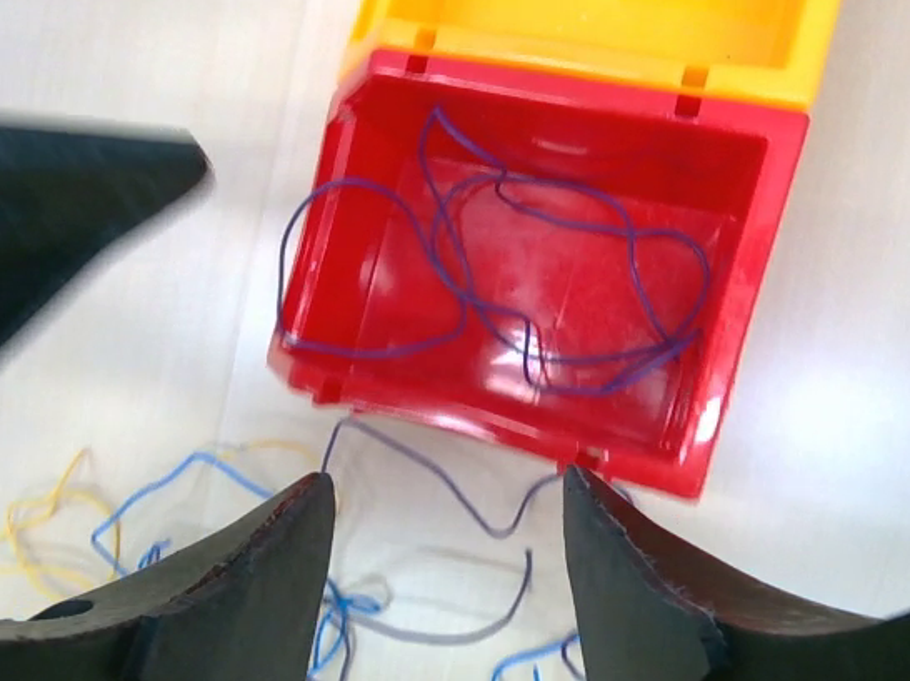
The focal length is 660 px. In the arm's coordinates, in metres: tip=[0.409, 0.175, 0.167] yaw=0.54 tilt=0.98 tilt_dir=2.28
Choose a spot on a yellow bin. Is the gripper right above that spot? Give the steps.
Yellow bin: at (754, 49)
Going straight down, the gripper lands at: (542, 470)
Offset right in the picture ~ 0.092 m
Offset up in the picture ~ 0.167 m
Picture right, in the arm's axes = (cos(yaw), sin(yaw)) = (cos(0.54), sin(0.54)) = (0.858, 0.514)
Picture up, in the arm's axes = (-sin(yaw), cos(yaw)) = (-0.514, 0.858)
Move = offset right * picture right + offset up * picture up = 0.092 * (0.858, 0.514) + 0.167 * (-0.514, 0.858) = (-0.007, 0.191) m
New position = tip + move = (0.409, 0.175) + (-0.007, 0.191) = (0.402, 0.366) m
Distance to move = sqrt((-0.007)**2 + 0.191**2) = 0.191 m
Lined up (within 0.02 m)? 0.191 >= 0.02, so no
